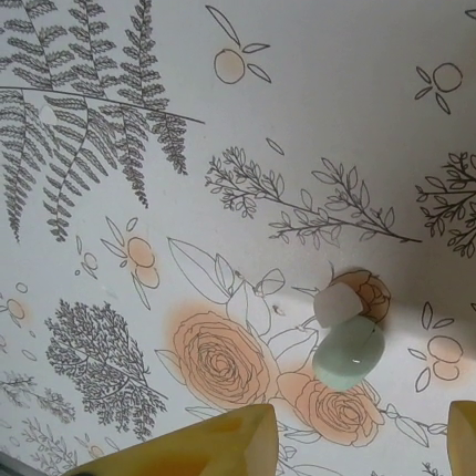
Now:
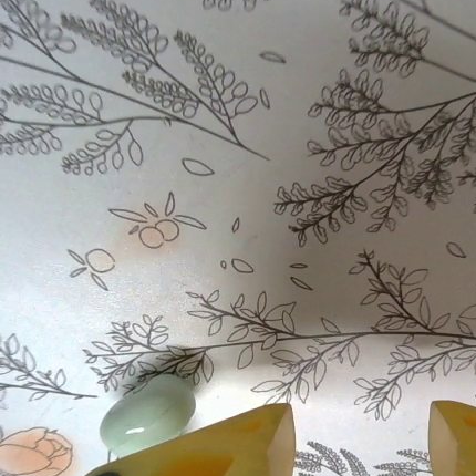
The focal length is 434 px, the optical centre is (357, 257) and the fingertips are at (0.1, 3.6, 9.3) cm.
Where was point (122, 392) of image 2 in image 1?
[447, 239]
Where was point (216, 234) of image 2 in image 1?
out of view
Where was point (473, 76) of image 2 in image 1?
out of view
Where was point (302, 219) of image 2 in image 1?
out of view
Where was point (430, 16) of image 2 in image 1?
out of view
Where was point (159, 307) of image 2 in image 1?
out of view
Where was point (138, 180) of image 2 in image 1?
out of view
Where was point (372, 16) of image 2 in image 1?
out of view
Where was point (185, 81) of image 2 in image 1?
out of view
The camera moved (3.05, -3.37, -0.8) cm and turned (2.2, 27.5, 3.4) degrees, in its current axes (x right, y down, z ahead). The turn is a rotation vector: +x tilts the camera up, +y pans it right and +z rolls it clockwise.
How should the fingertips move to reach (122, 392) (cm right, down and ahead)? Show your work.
In image 1: (447, 239)
Lens distortion: small
Without the rotation = (447, 239) rotated by (-2.2, -27.5, -3.4) degrees = (234, 257)
Parallax in y = 257 - 392 = -135 px
Pixels from centre = 257 - 257 = 0 px
Depth = (focal length × move down - pixels from centre × move ahead) / parallax = (434 × (-3.37) - 0 × (-0.8)) / (-135) = (-1462.58 - 0) / (-135) = -1462.58 / (-135) = 10.8 cm
Right of the camera = (x - centre x) × depth / focal length = (122 - 357) × 10.8 / 434 = -5.8 cm
Down from the camera = (y - centre y) × depth / focal length = (392 - 257) × 10.8 / 434 = 3.4 cm
Offset = (right, down, depth) - fingertips = (-5.8, 3.4, 10.8) - (0.1, 3.6, 9.3) = (-5.9, -0.2, 1.5) cm
Would closing now pinch that exact spot? no
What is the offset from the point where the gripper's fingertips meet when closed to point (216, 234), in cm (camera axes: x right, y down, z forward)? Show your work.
In image 1: out of view, so can't triangulate
Estimated depth ≈ 9.6 cm
Right of the camera = (x - centre x) × depth / focal length = (216 - 357) × 9.6 / 434 = -3.1 cm
Down from the camera = (y - centre y) × depth / focal length = (234 - 257) × 9.6 / 434 = -0.5 cm
Offset = (right, down, depth) - fingertips = (-3.1, -0.5, 9.6) - (0.1, 3.6, 9.3) = (-3.2, -4.1, 0.3) cm
Would closing now pinch that exact spot? no
